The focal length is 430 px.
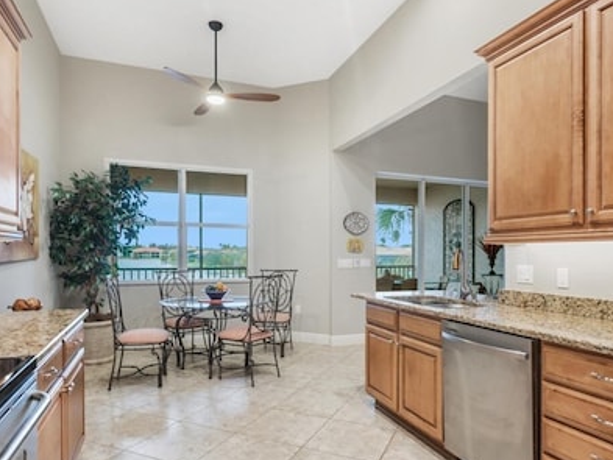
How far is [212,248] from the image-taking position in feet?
19.8

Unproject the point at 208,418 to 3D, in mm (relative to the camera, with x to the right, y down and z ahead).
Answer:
(-745, 1442, 3284)

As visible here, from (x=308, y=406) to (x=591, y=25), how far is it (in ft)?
10.4

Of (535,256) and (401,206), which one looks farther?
(401,206)

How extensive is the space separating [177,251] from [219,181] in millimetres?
1132

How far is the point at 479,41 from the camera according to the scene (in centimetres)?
292

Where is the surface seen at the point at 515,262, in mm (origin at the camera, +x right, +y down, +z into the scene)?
(1401, 219, 2797)

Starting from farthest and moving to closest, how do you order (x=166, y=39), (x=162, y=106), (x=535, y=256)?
(x=162, y=106) → (x=166, y=39) → (x=535, y=256)

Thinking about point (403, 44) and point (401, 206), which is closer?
point (403, 44)

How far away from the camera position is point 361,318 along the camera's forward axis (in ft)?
18.9

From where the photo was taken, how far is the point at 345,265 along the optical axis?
5712 millimetres

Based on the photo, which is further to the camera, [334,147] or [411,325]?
[334,147]

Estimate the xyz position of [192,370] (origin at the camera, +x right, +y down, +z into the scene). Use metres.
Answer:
(-1.22, 1.51, 4.64)

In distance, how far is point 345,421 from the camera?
3.18 metres

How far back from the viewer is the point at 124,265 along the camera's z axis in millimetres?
5574

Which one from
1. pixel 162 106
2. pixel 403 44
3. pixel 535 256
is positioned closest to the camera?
pixel 535 256

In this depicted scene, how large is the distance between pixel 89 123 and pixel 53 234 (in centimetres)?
151

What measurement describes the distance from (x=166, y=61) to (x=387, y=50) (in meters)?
2.82

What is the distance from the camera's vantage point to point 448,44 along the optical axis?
3269mm

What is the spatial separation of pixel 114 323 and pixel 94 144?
2.44 metres

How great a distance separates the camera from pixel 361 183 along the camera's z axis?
5803mm

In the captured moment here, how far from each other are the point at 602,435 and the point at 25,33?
11.8ft

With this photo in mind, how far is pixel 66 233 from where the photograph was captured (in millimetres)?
4707
